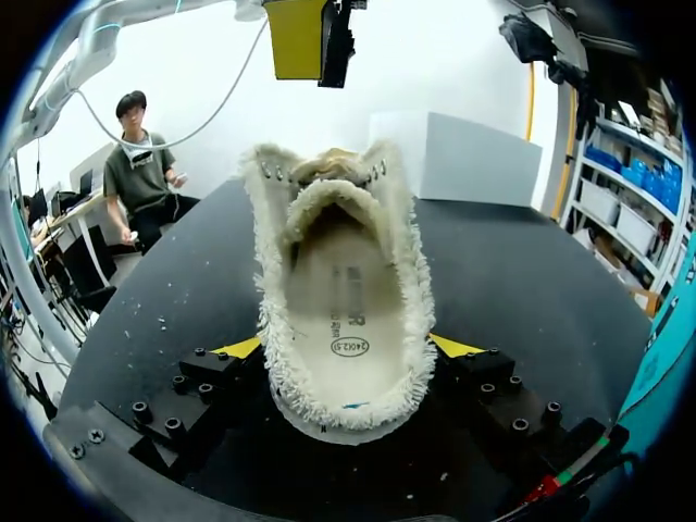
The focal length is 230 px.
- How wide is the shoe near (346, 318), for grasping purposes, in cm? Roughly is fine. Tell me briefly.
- Roughly 7 cm.
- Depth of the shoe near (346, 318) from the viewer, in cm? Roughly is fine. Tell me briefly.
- 12 cm, roughly.
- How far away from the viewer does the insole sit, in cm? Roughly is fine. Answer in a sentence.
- It's about 13 cm away.
